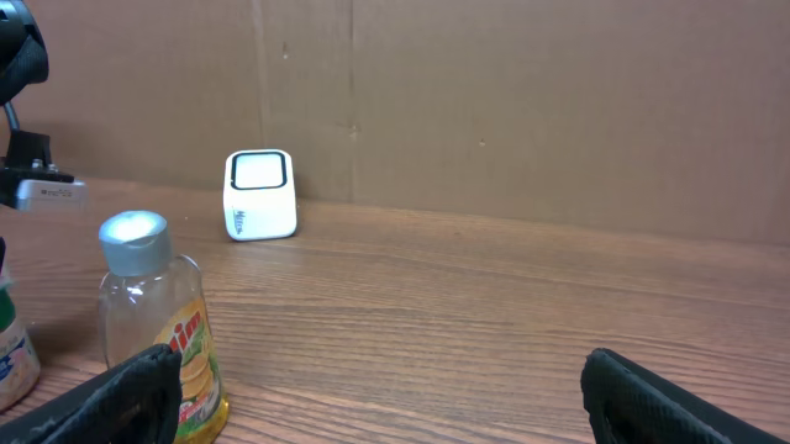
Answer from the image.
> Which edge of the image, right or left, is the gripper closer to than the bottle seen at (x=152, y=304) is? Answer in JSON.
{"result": "right"}
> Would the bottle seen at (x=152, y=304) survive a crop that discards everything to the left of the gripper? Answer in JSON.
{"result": "no"}
